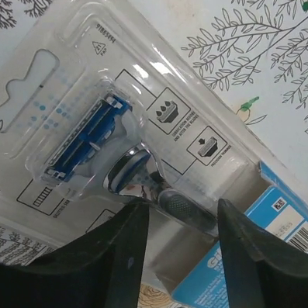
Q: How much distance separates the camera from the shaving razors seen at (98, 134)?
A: 12.1 cm from the camera.
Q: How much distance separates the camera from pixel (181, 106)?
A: 13.7 cm from the camera.
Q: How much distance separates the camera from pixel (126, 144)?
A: 12.5 cm from the camera.
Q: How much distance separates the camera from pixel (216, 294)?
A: 15.5 cm from the camera.
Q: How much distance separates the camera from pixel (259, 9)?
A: 12.8 cm from the camera.
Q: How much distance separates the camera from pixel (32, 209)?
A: 13.6 cm from the camera.
